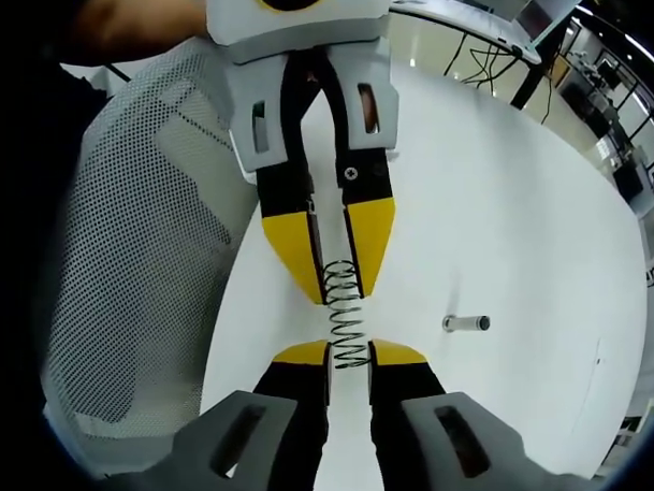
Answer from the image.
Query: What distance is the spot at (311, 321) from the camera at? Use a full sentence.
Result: The camera's distance to the spot at (311, 321) comes out to 18.8 centimeters.
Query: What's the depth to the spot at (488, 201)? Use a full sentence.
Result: From the viewpoint of this photo, the spot at (488, 201) is 22.0 centimeters away.
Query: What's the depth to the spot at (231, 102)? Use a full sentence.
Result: In camera coordinates, the spot at (231, 102) has a depth of 8.4 centimeters.
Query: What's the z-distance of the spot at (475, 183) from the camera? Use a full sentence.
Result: Along the camera's viewing axis, the spot at (475, 183) is 22.9 centimeters out.
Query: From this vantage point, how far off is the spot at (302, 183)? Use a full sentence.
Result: The camera's distance to the spot at (302, 183) comes out to 10.0 centimeters.
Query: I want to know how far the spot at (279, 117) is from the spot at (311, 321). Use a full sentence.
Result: The spot at (279, 117) and the spot at (311, 321) sit about 15.8 centimeters from each other.
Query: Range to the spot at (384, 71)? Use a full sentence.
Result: Seen from the camera, the spot at (384, 71) lies at a depth of 8.0 centimeters.
